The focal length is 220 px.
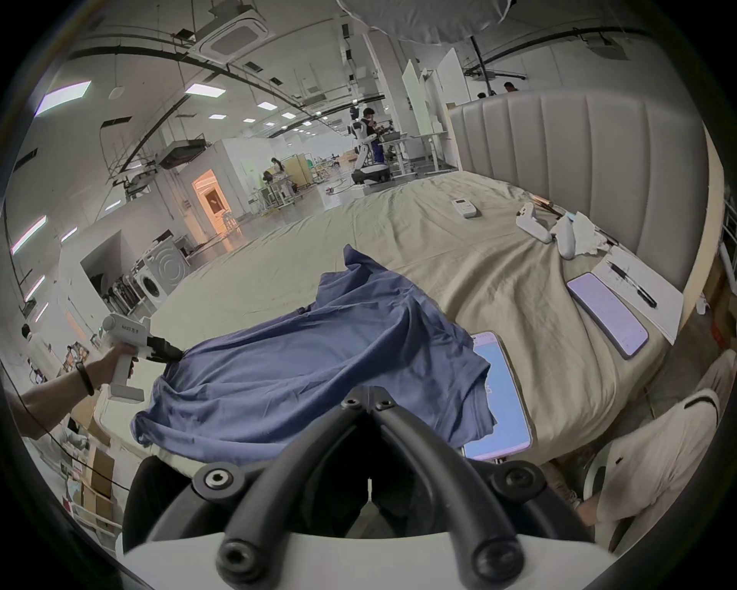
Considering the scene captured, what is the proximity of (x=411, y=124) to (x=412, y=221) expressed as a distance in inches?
221.72

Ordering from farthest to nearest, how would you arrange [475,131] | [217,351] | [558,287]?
[475,131]
[217,351]
[558,287]

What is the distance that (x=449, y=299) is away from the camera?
0.32 meters

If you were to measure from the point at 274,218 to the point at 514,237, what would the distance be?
4949 mm

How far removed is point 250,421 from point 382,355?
205 millimetres

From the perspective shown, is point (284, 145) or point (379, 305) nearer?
point (379, 305)

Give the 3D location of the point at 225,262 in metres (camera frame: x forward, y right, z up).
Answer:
(0.955, -0.734, 0.165)

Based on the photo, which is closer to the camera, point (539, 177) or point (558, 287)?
point (558, 287)

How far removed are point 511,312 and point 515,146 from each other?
0.63 m

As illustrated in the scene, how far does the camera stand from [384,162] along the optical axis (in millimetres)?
3645

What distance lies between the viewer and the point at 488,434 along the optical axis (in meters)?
0.16

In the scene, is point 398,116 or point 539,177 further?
point 398,116

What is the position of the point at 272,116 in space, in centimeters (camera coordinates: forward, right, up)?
(511.9, -317.0, 585.5)

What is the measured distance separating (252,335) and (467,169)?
3.687ft

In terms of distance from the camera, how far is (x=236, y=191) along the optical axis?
18.618ft

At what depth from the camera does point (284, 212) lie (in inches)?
177.36

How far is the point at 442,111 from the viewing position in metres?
2.55

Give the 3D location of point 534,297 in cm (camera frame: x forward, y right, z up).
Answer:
(26.9, 25.2, -0.3)

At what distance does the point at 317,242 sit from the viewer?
0.69 m

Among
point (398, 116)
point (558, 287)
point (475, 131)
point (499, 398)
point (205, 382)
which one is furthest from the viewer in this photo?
point (398, 116)

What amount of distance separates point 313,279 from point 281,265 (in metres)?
0.20

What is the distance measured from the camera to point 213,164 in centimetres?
505.0

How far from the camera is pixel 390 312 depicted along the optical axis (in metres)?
0.34
